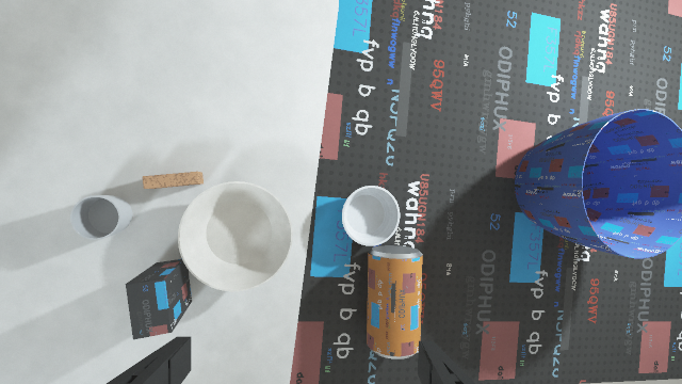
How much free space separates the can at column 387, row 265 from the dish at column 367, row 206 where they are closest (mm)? 4
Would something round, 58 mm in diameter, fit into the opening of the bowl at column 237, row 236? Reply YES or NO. YES
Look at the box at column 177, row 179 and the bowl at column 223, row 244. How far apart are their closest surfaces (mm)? 13
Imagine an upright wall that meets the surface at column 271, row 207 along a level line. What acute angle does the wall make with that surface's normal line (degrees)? 57
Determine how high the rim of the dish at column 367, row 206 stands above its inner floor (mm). 25
